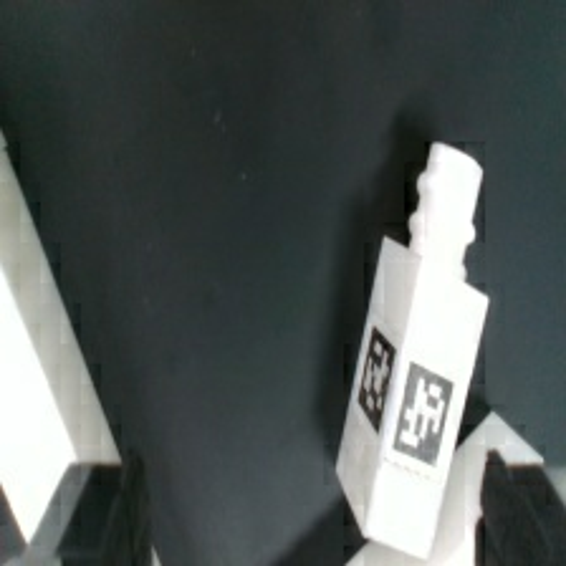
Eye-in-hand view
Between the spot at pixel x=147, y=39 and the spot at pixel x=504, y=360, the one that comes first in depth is the spot at pixel x=147, y=39.
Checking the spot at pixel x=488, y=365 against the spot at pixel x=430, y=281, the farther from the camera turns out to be the spot at pixel x=488, y=365.
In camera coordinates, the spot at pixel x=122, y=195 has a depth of 14.5 centimetres.
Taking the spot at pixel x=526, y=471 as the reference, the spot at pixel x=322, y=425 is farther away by 10.0 centimetres.
